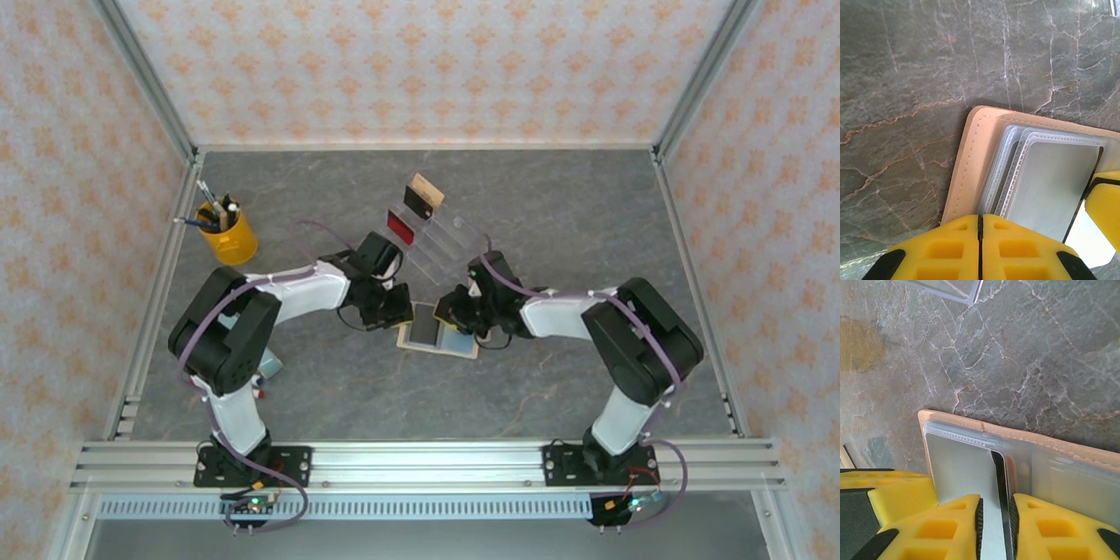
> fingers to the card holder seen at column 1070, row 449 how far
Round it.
roughly 4 centimeters
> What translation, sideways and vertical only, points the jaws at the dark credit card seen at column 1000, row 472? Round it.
right by 0 centimeters, then up by 1 centimeter
